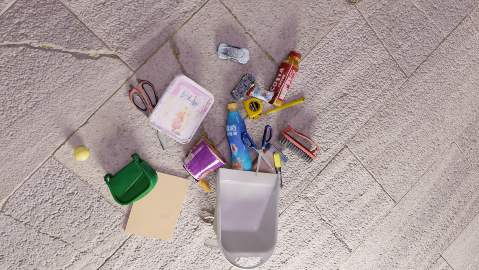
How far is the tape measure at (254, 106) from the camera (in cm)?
109.0
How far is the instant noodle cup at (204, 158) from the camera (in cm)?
104.2
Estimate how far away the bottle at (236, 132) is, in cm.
107.5
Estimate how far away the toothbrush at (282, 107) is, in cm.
112.0
